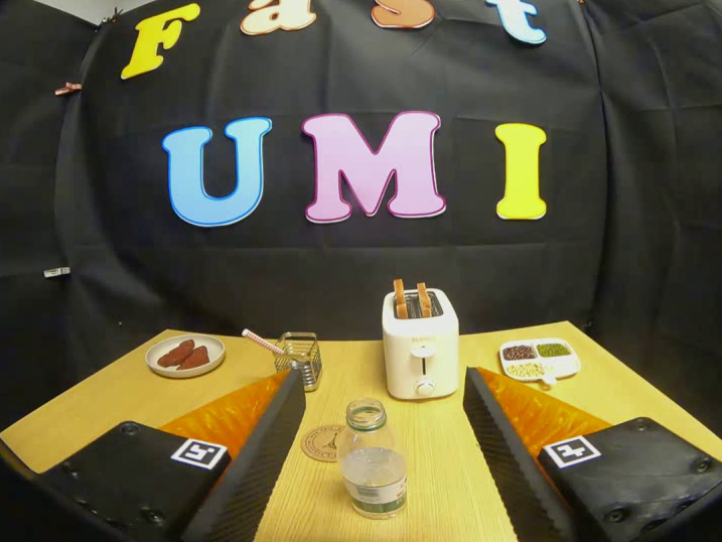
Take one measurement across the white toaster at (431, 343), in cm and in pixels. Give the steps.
Physical size: about 11.7 cm
Endpoints: (383, 347), (458, 341)
Apparent size = sqrt((458 - 383)^2 + (347 - 341)^2) = 75 px
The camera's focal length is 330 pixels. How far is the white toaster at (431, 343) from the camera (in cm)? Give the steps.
Depth = focal length * physical size / apparent size = 330 * 11.7 / 75 = 51.5 cm
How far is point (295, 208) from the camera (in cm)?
80.4
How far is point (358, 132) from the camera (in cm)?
79.5
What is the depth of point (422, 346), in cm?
48.1
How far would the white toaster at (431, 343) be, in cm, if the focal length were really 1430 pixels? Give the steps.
Depth = focal length * physical size / apparent size = 1430 * 11.7 / 75 = 223.1 cm
